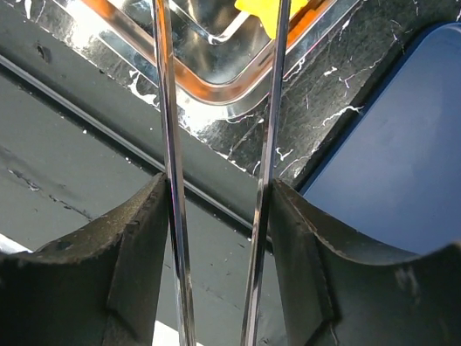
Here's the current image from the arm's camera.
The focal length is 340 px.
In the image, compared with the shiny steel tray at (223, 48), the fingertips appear lower.
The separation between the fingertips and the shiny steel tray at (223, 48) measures 101 mm.
